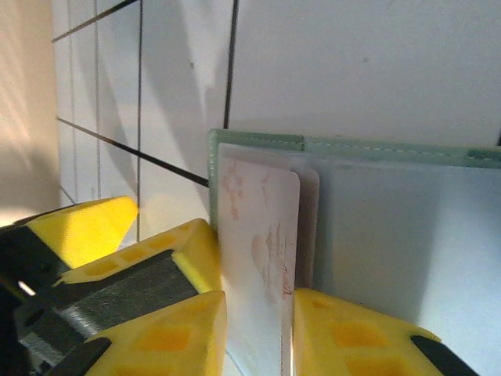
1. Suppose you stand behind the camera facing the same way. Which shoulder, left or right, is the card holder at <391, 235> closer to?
right
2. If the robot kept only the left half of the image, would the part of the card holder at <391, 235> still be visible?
no
